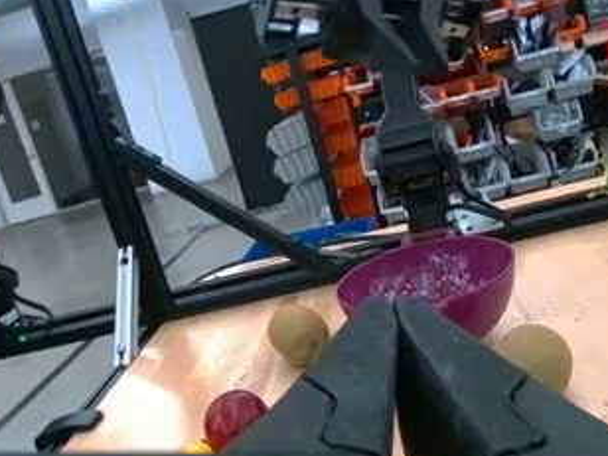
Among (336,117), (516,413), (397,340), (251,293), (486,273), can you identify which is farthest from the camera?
(336,117)

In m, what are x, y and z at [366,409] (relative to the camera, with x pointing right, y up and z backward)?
(0.007, -0.019, -0.067)

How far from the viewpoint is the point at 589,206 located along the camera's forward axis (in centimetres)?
73.7

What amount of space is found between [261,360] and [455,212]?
1.120ft

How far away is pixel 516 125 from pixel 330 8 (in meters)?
2.041

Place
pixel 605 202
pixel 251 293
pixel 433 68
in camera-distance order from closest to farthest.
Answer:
pixel 433 68
pixel 605 202
pixel 251 293

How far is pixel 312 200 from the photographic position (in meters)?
3.028

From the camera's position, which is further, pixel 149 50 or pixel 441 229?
pixel 149 50

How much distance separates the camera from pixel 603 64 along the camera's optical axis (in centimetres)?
236.2

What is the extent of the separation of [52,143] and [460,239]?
470.5 cm

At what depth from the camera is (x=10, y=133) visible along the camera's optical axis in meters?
4.796

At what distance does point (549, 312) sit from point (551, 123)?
187.4cm

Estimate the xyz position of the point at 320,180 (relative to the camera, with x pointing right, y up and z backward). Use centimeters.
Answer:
(8.1, 22.0, -295.2)

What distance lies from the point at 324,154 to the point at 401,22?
2.366 m

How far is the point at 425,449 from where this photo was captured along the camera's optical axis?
0.269ft

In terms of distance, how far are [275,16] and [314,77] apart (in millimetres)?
2393

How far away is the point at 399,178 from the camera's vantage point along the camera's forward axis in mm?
732

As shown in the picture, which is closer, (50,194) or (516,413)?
(516,413)

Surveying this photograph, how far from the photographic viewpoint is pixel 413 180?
2.438ft

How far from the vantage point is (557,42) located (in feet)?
7.226

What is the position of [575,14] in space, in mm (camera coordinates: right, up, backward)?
(978, 768, -2243)

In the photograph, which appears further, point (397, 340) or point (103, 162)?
point (103, 162)

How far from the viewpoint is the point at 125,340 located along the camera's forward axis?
2.455ft
